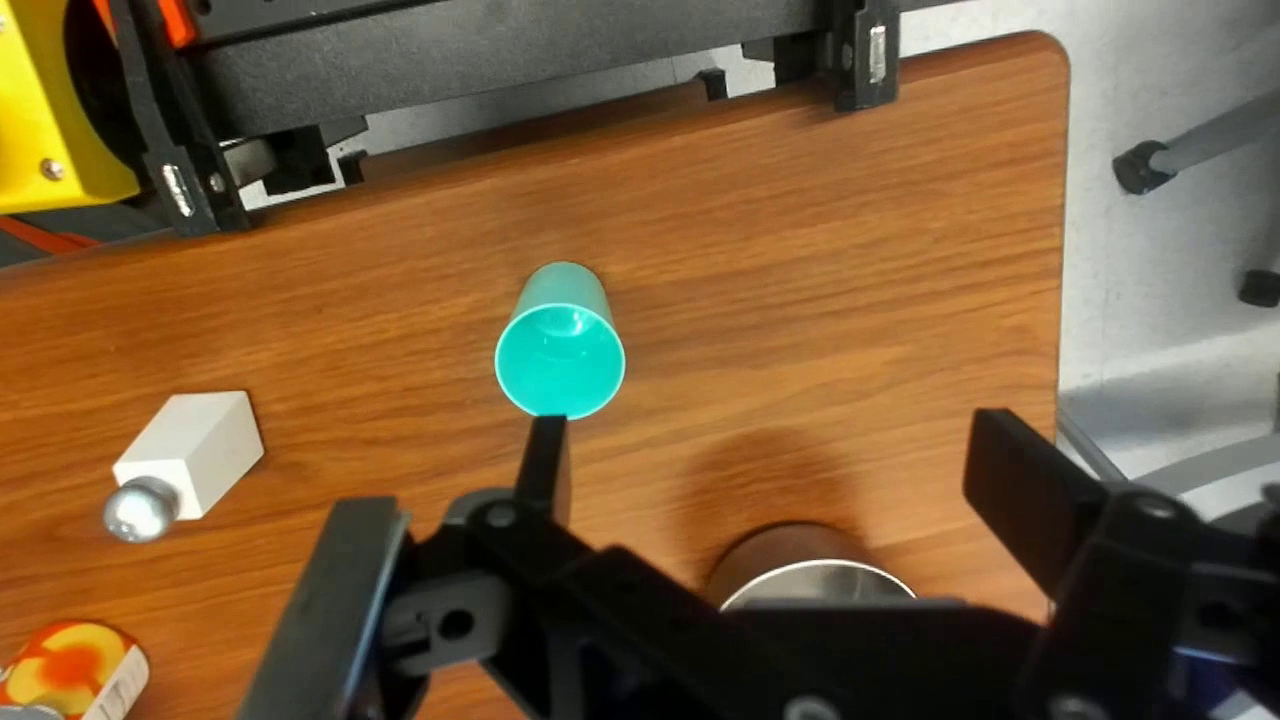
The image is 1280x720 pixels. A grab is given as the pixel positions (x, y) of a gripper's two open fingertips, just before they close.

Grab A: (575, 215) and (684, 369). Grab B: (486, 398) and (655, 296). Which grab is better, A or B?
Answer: B

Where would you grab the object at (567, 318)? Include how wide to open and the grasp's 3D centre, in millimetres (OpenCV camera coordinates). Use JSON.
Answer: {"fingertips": [[500, 265], [612, 412]], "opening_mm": 74, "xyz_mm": [-32, -8, 284]}

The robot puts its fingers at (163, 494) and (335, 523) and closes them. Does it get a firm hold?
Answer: No

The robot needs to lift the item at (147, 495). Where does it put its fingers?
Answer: [[109, 431], [233, 518]]

